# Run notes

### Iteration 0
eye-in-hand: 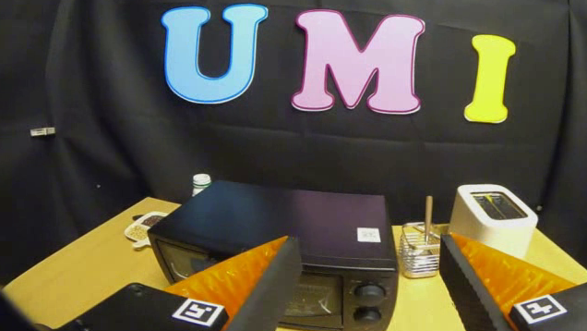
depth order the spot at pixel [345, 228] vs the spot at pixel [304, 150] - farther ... The spot at pixel [304, 150]
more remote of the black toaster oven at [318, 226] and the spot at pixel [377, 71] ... The spot at pixel [377, 71]

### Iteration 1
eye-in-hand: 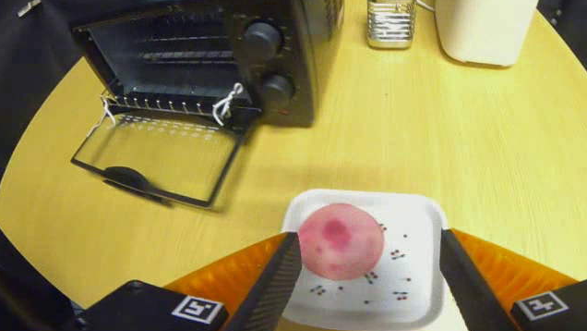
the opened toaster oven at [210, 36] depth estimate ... 42.2 centimeters
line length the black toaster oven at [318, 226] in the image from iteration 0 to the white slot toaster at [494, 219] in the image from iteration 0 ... 31.4 centimeters

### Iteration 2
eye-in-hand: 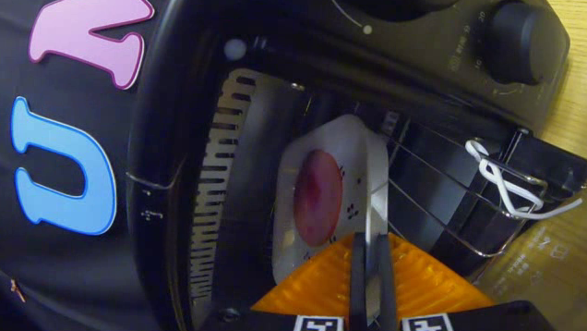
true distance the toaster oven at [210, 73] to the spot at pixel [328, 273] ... 9.3 centimeters
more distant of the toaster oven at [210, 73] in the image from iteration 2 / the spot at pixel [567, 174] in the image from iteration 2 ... The spot at pixel [567, 174] in the image from iteration 2

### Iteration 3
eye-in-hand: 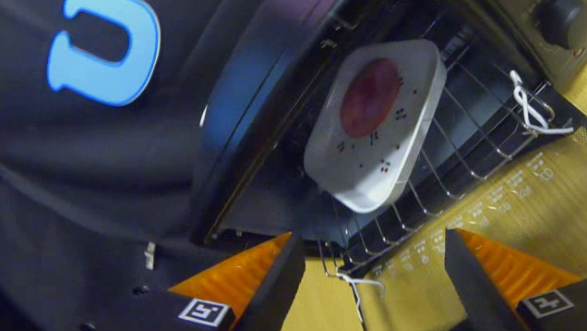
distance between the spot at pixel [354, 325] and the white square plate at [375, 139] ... 24.8 centimeters
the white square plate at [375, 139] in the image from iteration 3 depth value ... 23.6 centimeters

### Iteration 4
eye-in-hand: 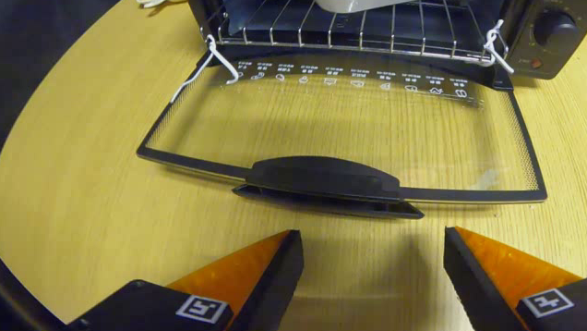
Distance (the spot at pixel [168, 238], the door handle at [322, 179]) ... 13.1 centimeters

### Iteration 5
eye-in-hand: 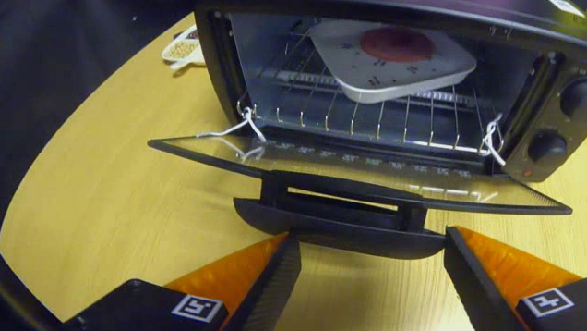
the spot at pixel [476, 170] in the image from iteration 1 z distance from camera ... 28.3 centimeters
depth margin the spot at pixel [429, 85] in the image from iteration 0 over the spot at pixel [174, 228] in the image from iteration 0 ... 36.6 centimeters
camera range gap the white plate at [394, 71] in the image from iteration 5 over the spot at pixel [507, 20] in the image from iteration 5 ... 16.2 centimeters
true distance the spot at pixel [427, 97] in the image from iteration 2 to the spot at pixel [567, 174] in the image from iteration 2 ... 8.4 centimeters
